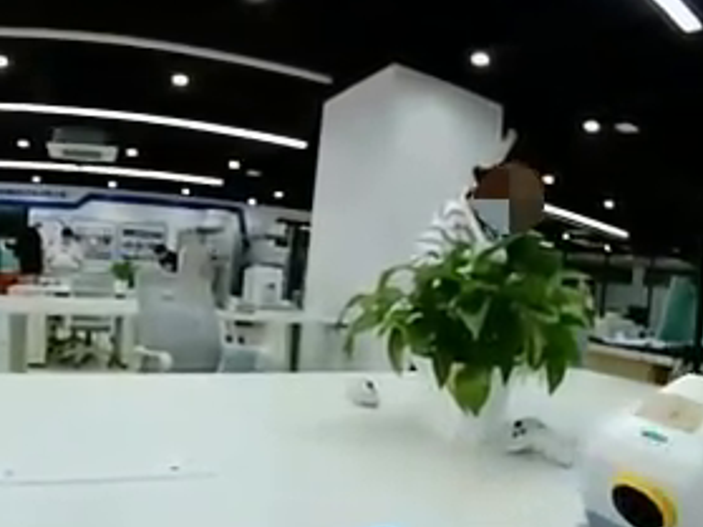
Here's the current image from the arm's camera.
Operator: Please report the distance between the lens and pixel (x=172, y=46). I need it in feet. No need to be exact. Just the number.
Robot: 12
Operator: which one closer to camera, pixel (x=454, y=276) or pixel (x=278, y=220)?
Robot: pixel (x=454, y=276)
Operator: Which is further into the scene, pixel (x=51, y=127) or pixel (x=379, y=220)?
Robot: pixel (x=51, y=127)
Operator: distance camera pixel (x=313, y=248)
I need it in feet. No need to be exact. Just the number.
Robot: 13
